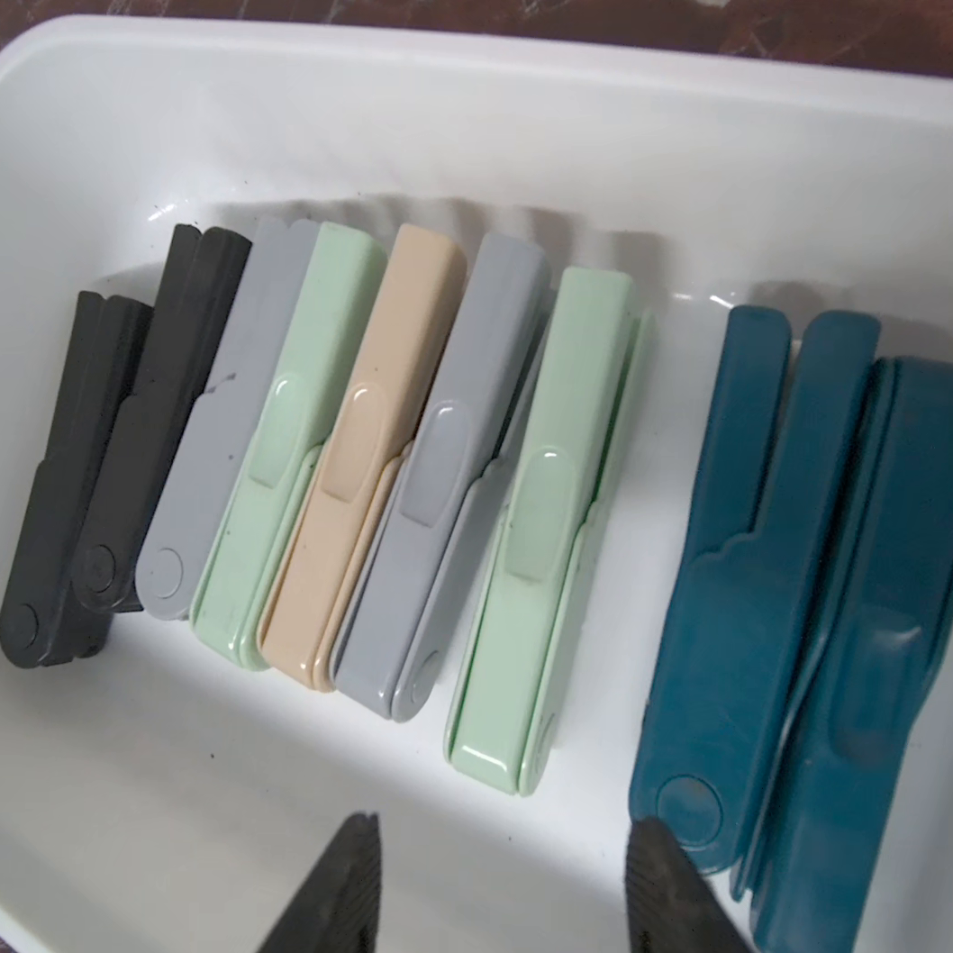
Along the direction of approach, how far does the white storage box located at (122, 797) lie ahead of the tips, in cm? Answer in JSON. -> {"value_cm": 8.7}
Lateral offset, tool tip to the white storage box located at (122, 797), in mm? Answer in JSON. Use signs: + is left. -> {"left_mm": 135}
